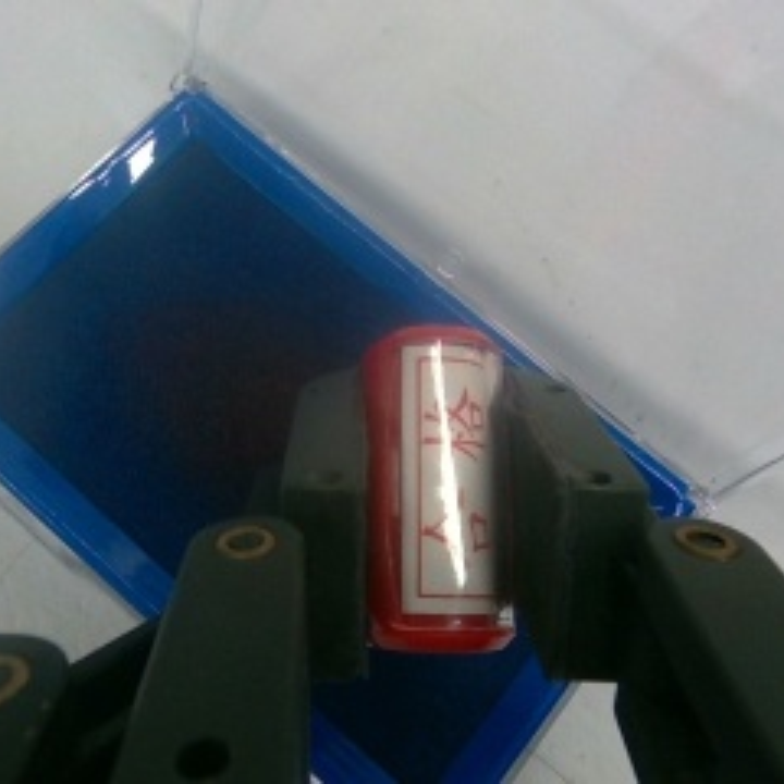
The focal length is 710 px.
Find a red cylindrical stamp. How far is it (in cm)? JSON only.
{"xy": [432, 367], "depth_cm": 9.3}
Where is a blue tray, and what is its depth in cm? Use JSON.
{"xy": [197, 285], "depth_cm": 13.9}
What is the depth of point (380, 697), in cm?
12.3
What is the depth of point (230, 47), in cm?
16.9
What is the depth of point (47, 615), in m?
0.136
